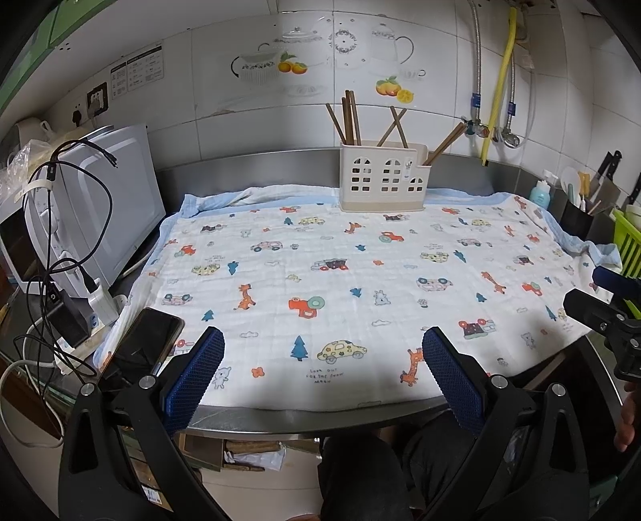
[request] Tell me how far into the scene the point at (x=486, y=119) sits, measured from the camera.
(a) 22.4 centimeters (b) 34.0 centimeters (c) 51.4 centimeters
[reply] c
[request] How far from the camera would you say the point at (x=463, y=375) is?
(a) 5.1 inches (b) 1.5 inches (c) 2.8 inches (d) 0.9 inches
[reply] c
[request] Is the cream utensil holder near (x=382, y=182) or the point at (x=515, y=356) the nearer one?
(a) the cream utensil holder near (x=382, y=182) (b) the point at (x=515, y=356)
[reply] b
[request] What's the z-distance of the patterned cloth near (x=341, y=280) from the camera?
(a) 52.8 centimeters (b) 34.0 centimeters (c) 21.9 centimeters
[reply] b
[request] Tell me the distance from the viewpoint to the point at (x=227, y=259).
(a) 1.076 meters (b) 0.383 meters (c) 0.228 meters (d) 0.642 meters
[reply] b
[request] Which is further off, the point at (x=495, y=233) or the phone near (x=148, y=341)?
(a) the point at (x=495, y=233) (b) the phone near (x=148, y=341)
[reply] a
